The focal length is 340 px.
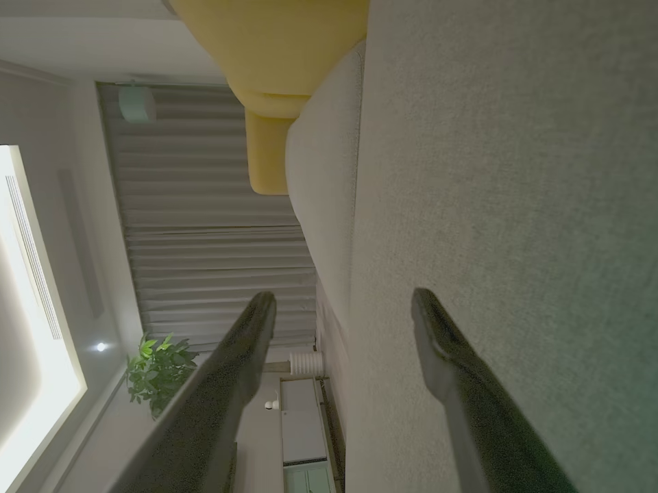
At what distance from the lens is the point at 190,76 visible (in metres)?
2.990

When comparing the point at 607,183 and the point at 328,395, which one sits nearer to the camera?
the point at 607,183

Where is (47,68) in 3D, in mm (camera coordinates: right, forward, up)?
(-2149, 2659, 1360)

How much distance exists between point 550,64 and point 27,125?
146.51 inches

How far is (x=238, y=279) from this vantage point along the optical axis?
12.978 ft

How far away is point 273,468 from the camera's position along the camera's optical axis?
2.567 meters

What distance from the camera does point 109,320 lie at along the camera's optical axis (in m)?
3.748

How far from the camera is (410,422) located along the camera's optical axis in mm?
215

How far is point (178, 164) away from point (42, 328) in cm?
189.0

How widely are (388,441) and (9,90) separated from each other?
360.4 cm

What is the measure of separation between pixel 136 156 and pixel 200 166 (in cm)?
62.2

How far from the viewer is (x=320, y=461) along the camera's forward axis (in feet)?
7.541

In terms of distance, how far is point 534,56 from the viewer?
120 mm

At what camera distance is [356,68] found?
0.561 m

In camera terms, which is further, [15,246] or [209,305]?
[209,305]

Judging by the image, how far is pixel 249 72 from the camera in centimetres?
109.3

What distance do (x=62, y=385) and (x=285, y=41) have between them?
3.472m

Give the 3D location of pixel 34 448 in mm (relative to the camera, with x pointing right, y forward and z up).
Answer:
(-2238, 2413, -1526)

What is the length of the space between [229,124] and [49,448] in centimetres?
324.3

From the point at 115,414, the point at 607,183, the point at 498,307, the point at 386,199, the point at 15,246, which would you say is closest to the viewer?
the point at 607,183

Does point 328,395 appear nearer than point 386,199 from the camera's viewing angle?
No

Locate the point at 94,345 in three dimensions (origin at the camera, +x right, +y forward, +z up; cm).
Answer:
(-239.9, 341.8, -101.6)

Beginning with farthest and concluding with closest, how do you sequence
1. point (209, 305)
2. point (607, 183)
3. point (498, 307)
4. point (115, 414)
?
point (209, 305) > point (115, 414) > point (498, 307) > point (607, 183)
